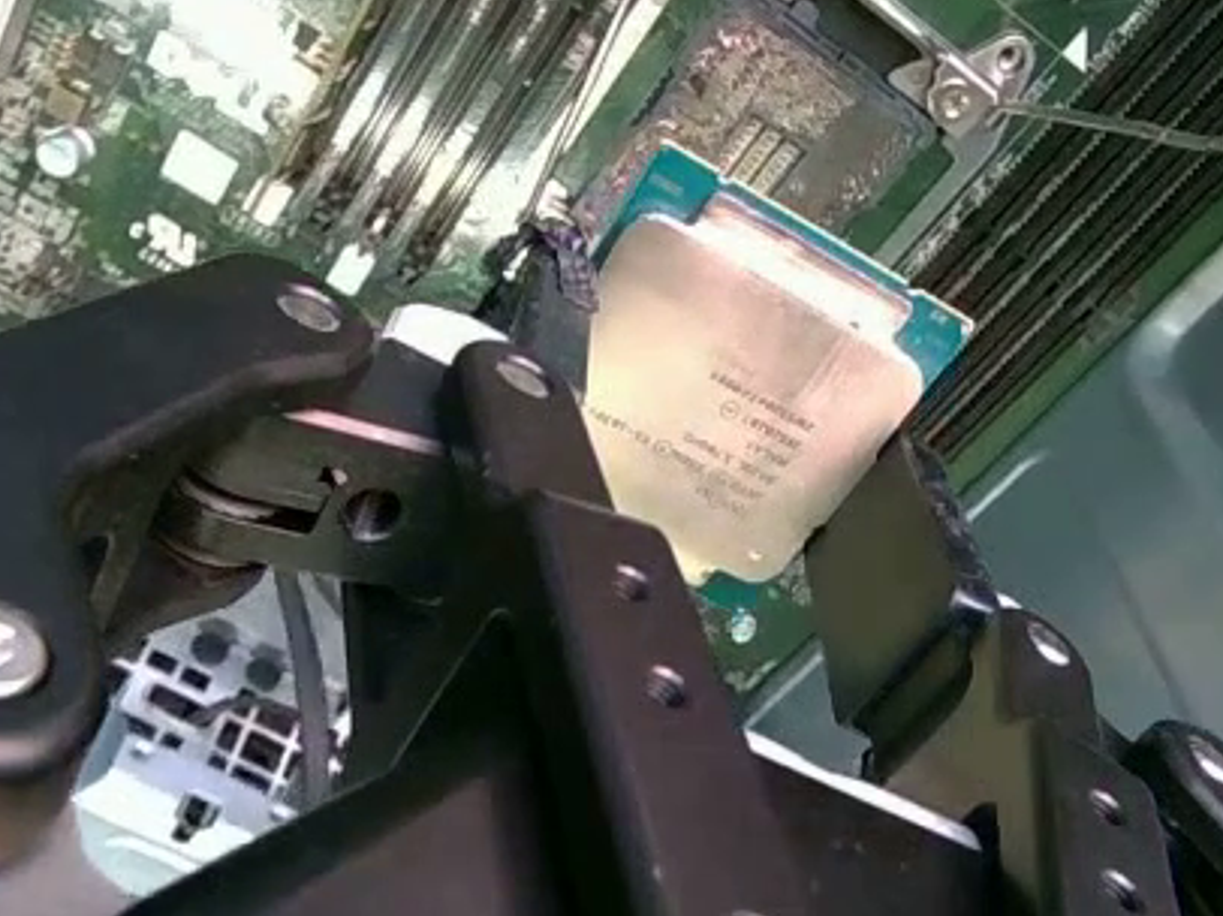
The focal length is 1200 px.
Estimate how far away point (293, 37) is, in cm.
23.8
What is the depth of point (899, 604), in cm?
13.9
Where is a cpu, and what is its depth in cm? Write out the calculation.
Pixel: (745, 399)
Edge pixels: (601, 277), (863, 470)
Size in pixels = √((863 - 601)² + (470 - 277)²) = 325 px
Physical size ≈ 4.3 cm
Depth = focal length · physical size / size in pixels = 1200 · 4.3 / 325 = 15.9 cm
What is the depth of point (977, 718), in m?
0.114
